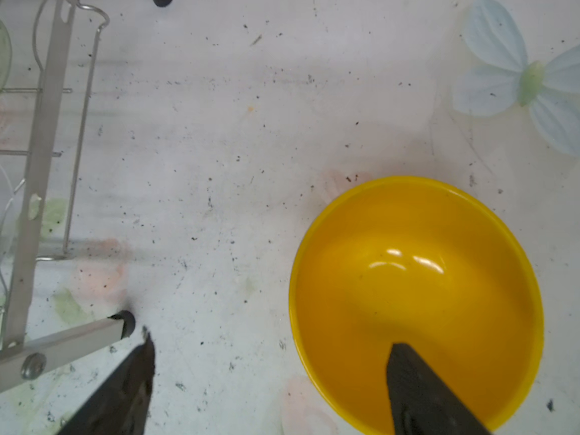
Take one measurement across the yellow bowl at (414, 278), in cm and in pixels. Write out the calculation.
Real size ≈ 11.1 cm
Edges: (290, 325), (539, 290)
Apparent size = √((539 − 290)² + (325 − 290)²) = 251 px
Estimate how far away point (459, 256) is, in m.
0.185
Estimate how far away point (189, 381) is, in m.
0.215
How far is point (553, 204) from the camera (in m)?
0.210
